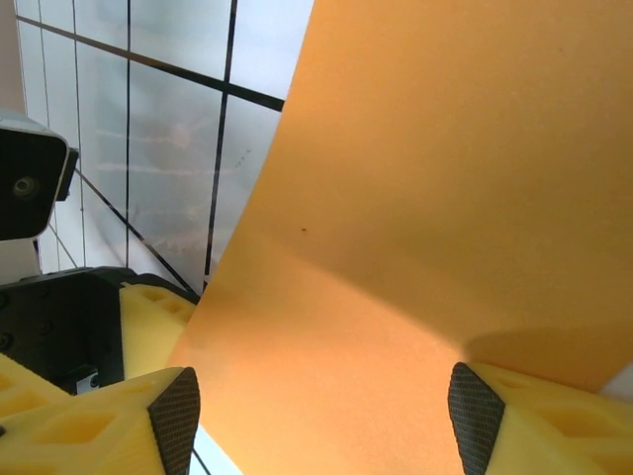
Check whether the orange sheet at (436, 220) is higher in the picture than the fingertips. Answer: Yes.
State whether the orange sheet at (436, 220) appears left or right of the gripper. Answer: Going by the photo, right.
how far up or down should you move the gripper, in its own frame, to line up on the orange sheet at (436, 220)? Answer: Move 3.5 centimetres up.
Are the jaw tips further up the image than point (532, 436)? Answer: Yes.
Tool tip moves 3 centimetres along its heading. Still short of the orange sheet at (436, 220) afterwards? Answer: No
